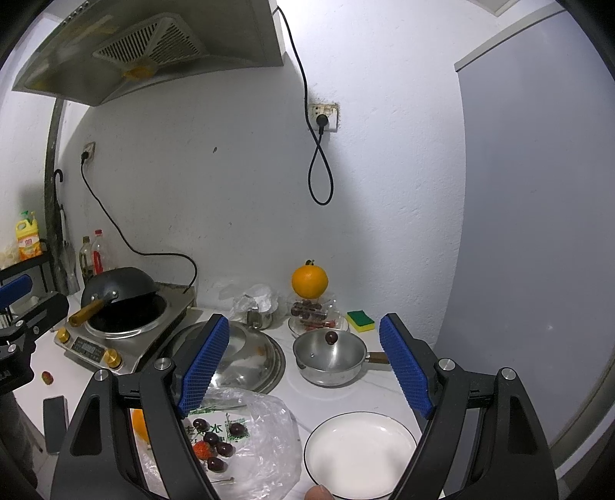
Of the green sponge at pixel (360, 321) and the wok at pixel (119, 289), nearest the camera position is the wok.
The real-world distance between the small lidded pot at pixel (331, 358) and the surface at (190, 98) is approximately 0.897 meters.
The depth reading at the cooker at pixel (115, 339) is 0.397 meters.
